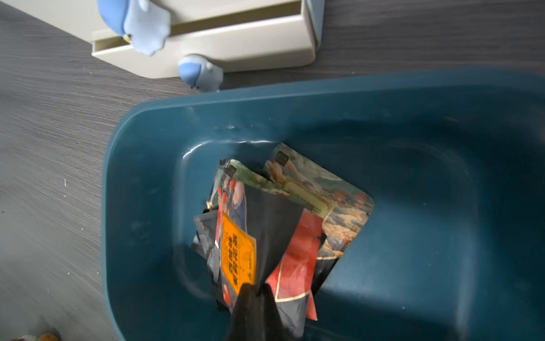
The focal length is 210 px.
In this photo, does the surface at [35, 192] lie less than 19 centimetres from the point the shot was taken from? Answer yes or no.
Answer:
no
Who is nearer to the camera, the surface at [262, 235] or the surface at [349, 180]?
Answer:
the surface at [262, 235]
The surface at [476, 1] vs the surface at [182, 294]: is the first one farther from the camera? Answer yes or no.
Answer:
no
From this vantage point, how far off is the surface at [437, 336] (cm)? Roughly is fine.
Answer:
about 13 centimetres
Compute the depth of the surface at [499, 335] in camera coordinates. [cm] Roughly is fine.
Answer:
about 11 centimetres
